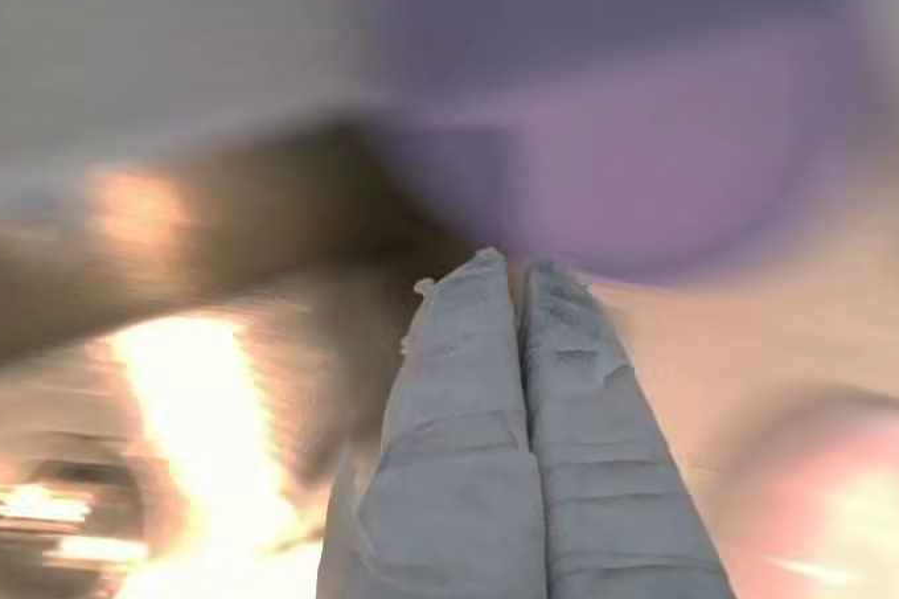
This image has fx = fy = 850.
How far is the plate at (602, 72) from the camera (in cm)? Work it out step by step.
Actual span ≈ 19.8 cm
Edge pixels: (397, 72), (854, 72)
Span in pixels = 854 − 397 = 457 px
Depth = focal length × actual span ÷ span in pixels = 850 × 19.8 ÷ 457 = 36.8 cm
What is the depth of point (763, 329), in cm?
35.7
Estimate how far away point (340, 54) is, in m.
0.355
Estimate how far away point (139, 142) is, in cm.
33.5
